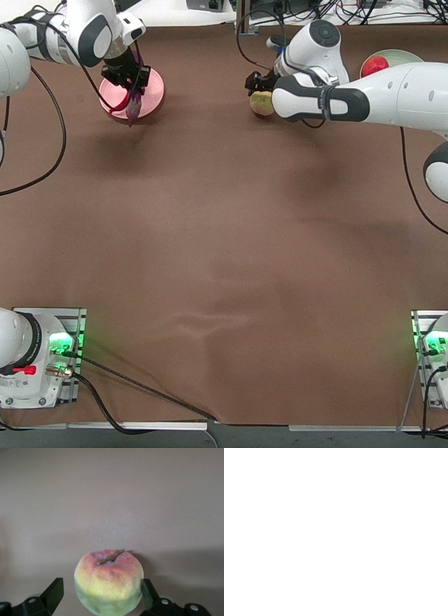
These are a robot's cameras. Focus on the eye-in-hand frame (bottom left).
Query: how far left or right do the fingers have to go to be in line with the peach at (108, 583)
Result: 0.6 centimetres to the right, approximately.
